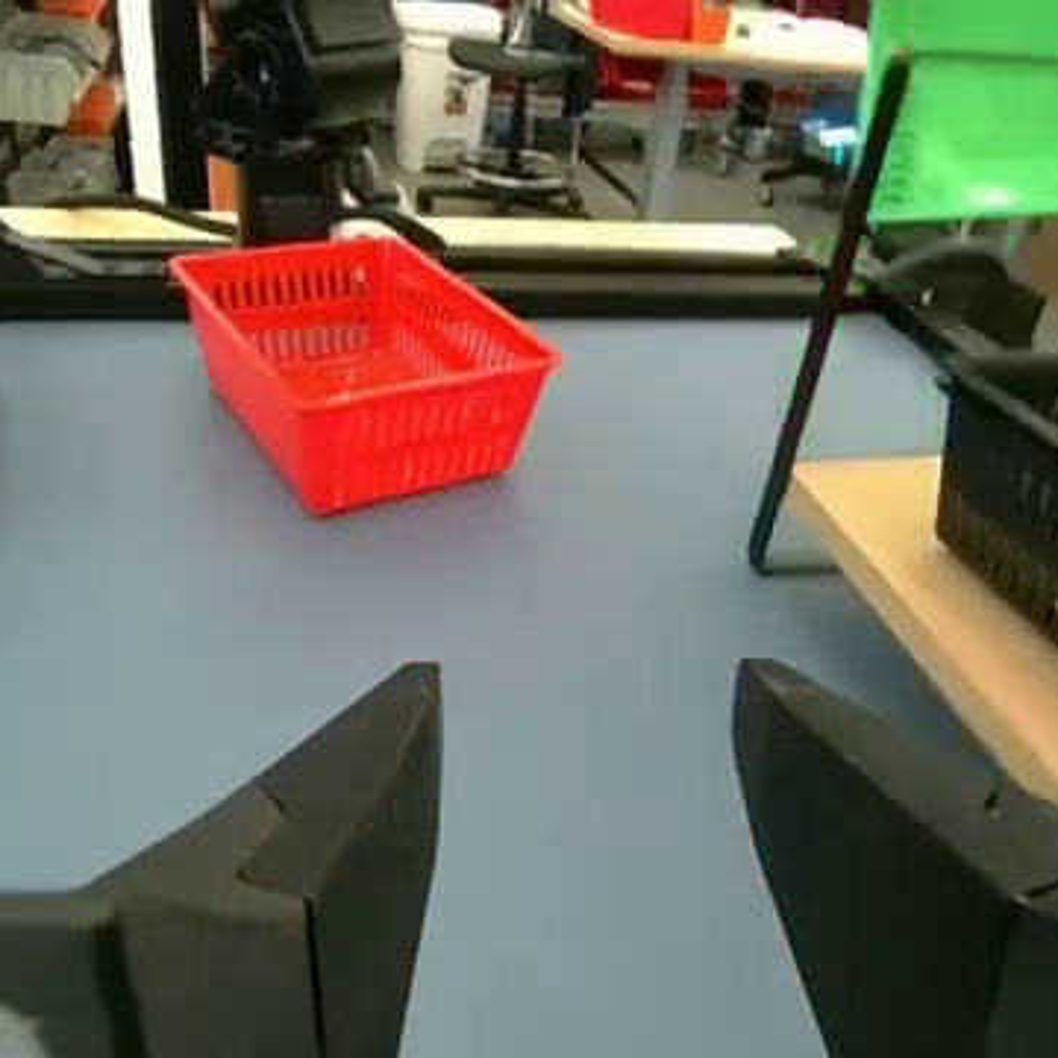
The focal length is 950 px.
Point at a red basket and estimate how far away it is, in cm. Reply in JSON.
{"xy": [409, 392], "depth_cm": 34.3}
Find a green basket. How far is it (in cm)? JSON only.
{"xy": [1030, 136], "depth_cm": 28.3}
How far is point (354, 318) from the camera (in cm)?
47.2
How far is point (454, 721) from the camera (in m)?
0.286
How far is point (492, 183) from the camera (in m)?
3.066
